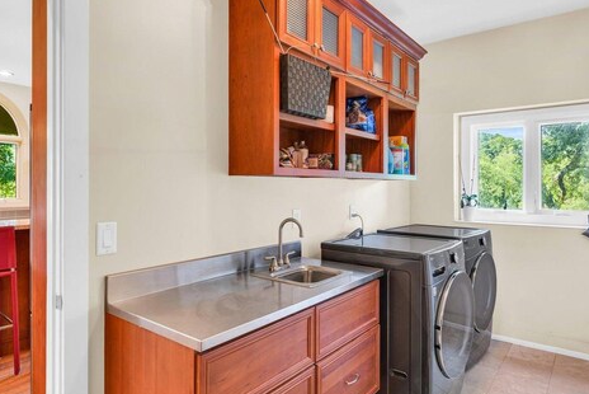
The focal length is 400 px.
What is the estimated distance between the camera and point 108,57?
57.6 inches

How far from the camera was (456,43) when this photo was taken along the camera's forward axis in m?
3.42

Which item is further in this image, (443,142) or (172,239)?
(443,142)

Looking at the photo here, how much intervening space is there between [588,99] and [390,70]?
1.52 meters

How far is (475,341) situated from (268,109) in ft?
7.00

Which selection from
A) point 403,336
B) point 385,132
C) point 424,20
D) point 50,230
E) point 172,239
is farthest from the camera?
point 424,20

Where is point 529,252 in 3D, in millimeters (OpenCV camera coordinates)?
(1829, 427, 3162)

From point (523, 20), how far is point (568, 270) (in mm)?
1907

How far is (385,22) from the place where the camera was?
243cm

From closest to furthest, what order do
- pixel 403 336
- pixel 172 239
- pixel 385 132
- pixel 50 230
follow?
pixel 50 230 < pixel 172 239 < pixel 403 336 < pixel 385 132

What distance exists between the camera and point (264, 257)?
2111mm

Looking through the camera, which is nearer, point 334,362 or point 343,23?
point 334,362

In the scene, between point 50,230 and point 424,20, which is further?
point 424,20

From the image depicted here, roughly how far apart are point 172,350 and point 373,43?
6.59ft

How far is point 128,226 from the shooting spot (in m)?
1.55

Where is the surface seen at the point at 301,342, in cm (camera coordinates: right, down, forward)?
(3, 56, 156)

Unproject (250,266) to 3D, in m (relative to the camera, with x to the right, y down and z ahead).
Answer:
(-0.22, 0.35, 2.04)

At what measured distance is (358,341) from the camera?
75.2 inches

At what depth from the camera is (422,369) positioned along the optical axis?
2014 mm

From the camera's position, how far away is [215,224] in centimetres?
188

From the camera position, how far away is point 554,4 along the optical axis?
281cm

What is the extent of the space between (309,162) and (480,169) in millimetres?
2046

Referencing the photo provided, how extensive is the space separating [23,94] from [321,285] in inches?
218
